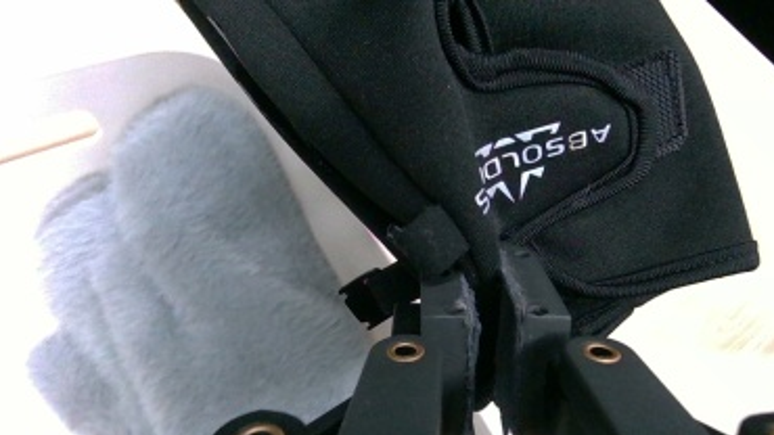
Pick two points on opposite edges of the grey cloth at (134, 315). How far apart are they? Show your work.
True size ≈ 14.8 cm
Endpoints: (31, 372), (303, 224)
Size in the image = √((303 − 31)² + (372 − 224)²) = 310 px
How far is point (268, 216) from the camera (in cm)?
20.8
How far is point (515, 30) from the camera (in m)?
0.098
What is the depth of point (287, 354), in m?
0.186
